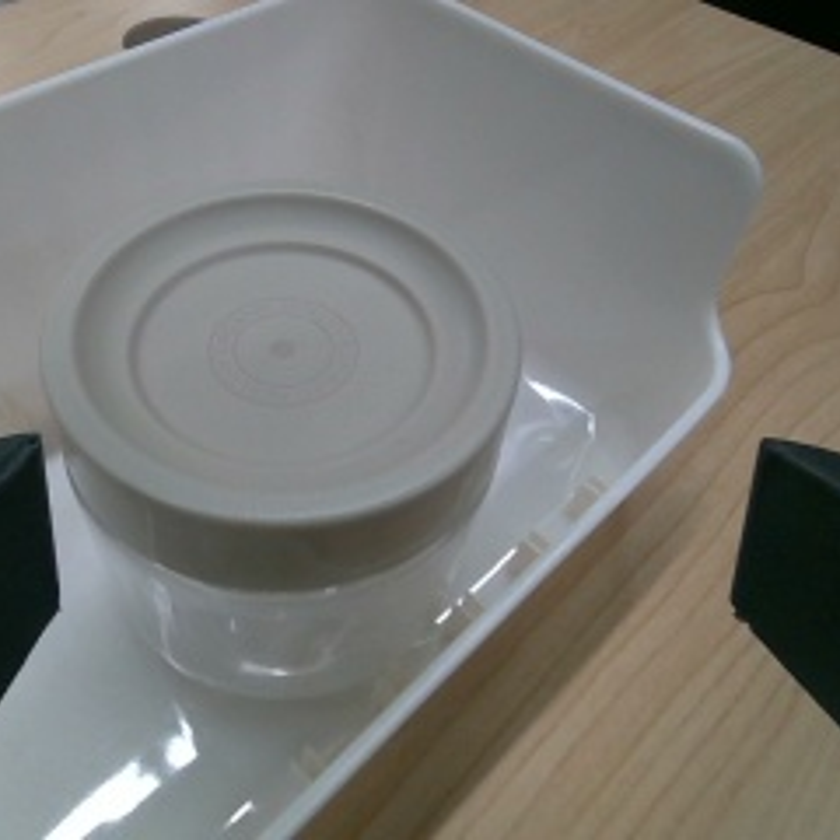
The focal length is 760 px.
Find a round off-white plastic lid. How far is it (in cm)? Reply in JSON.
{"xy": [281, 365], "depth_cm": 12.6}
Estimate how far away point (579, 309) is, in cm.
21.6
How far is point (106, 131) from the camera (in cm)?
18.3
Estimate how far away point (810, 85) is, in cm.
36.4
